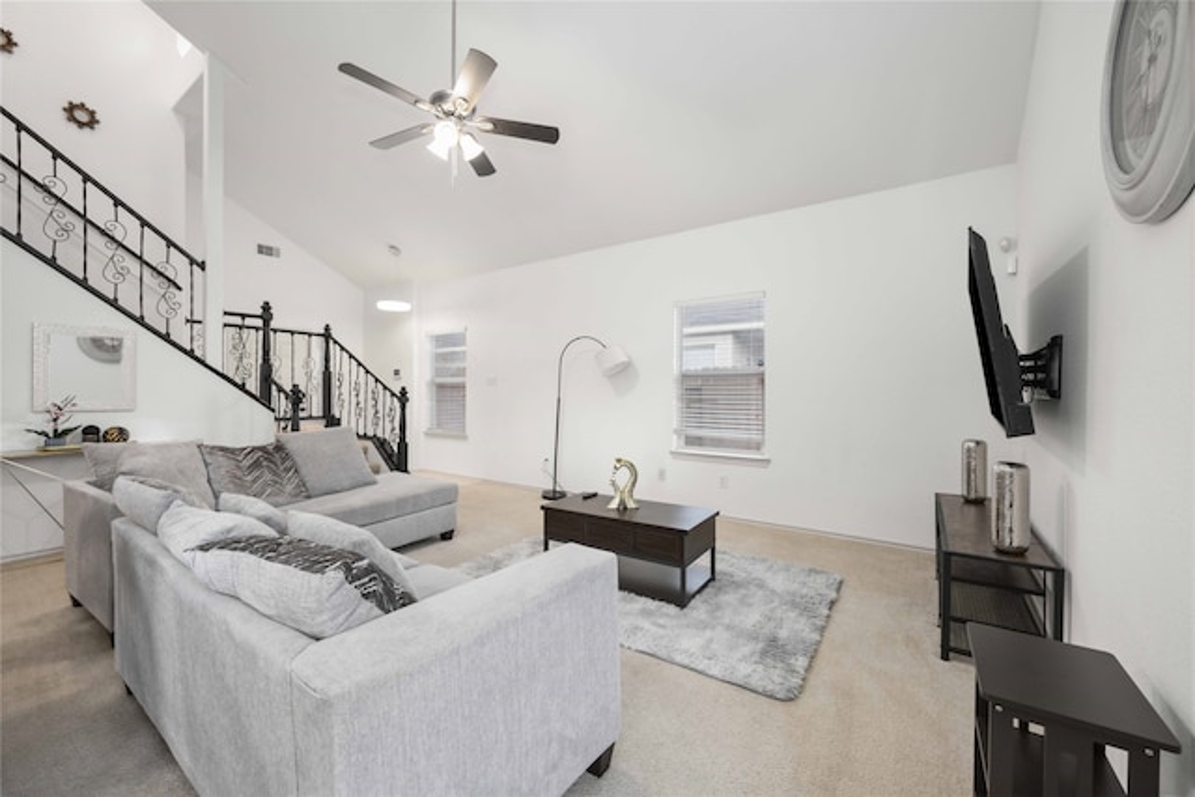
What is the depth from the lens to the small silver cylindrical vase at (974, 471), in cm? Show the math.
Edges: (974, 438), (974, 503)
Real size across the line of sight ~ 39.8 cm
Apparent size = 503 - 438 = 65 px
Focal length ~ 500 px
Depth = focal length * real size / apparent size = 500 * 39.8 / 65 = 306.2 cm
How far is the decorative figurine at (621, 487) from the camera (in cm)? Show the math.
Edges: (624, 457), (622, 511)
Real size across the line of sight ~ 35.1 cm
Apparent size = sqrt((624 - 622)**2 + (511 - 457)**2) = 54 px
Depth = focal length * real size / apparent size = 500 * 35.1 / 54 = 325.0 cm
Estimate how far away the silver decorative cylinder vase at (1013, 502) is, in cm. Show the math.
Edges: (1009, 461), (1011, 554)
Real size across the line of sight ~ 40.2 cm
Apparent size = sqrt((1011 - 1009)**2 + (554 - 461)**2) = 93 px
Depth = focal length * real size / apparent size = 500 * 40.2 / 93 = 216.1 cm
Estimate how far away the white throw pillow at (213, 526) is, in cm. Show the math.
Edges: (165, 511), (277, 536)
Real size across the line of sight ~ 34.9 cm
Apparent size = sqrt((277 - 165)**2 + (536 - 511)**2) = 115 px
Depth = focal length * real size / apparent size = 500 * 34.9 / 115 = 151.7 cm
